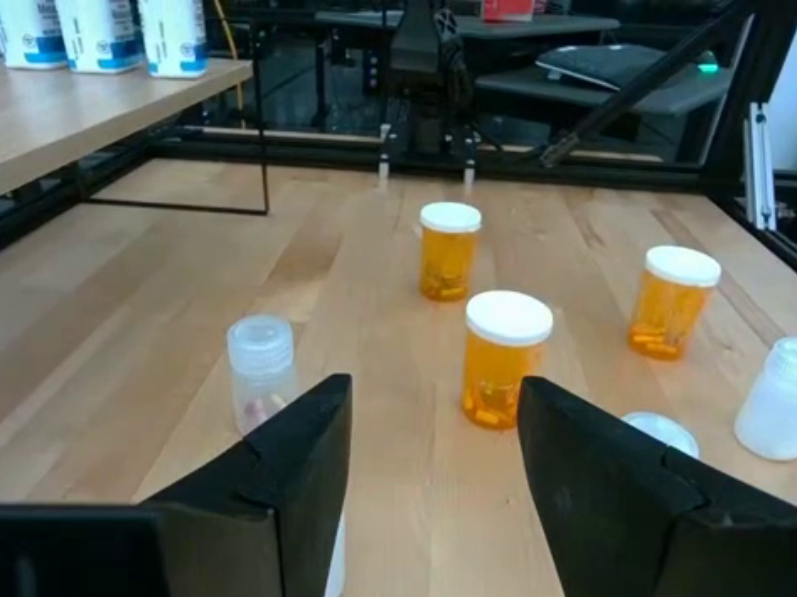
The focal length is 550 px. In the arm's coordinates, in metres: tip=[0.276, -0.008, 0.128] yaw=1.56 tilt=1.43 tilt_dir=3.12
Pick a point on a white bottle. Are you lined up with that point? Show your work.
White bottle: pixel (176, 31)
Where the gripper would land if lowered vertically: below the picture
Gap right in the picture ≈ -0.170 m
Gap up in the picture ≈ 0.350 m
Picture right, in the arm's axes = (cos(yaw), sin(yaw)) = (cos(1.56), sin(1.56)) = (0.011, 1.000)
Picture up, in the arm's axes = (-sin(yaw), cos(yaw)) = (-1.000, 0.011)
Move = gap right · picture right + gap up · picture up = -0.170 · (0.011, 1.000) + 0.350 · (-1.000, 0.011) = (-0.352, -0.166) m
New position = tip + move = (0.276, -0.008) + (-0.352, -0.166) = (-0.076, -0.174) m
Distance to move = √((-0.352)² + (-0.166)²) = 0.389 m
Lined up (within 0.02 m)? 0.389 ≥ 0.02, so no
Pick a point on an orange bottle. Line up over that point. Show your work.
Orange bottle: pixel (681, 275)
Where the gripper would land if lowered vertically: below the picture
Gap right in the picture ≈ 0.178 m
Gap up in the picture ≈ 0.224 m
Picture right, in the arm's axes = (cos(yaw), sin(yaw)) = (cos(1.56), sin(1.56)) = (0.011, 1.000)
Picture up, in the arm's axes = (-sin(yaw), cos(yaw)) = (-1.000, 0.011)
Move = gap right · picture right + gap up · picture up = 0.178 · (0.011, 1.000) + 0.224 · (-1.000, 0.011) = (-0.222, 0.180) m
New position = tip + move = (0.276, -0.008) + (-0.222, 0.180) = (0.054, 0.172) m
Distance to move = √((-0.222)² + 0.180²) = 0.286 m
Lined up before the move (within 0.02 m)? 0.286 ≥ 0.02, so no
